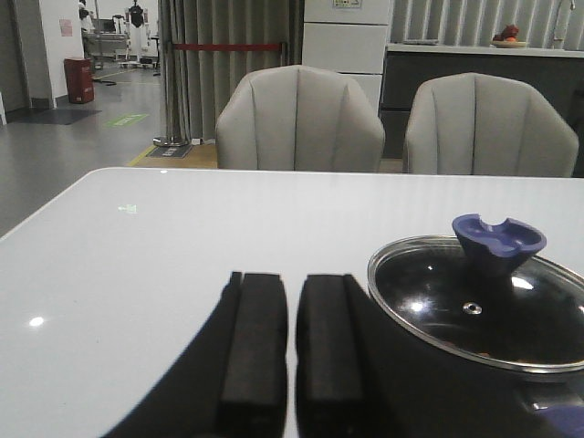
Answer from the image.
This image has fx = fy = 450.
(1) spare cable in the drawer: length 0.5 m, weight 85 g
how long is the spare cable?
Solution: 0.5 m
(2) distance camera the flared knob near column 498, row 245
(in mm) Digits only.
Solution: 309
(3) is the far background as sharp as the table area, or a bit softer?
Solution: a bit softer
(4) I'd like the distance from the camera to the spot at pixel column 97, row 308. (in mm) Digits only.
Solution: 438
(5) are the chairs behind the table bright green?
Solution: no, the chairs are beige.
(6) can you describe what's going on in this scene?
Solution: a black gripper is reaching over a glossy white table, with a dark round lid-like item and a bluish purple flared piece on the right. two padded chairs sit on the far side, with a curtain, cabinets and an open floor area behind them.
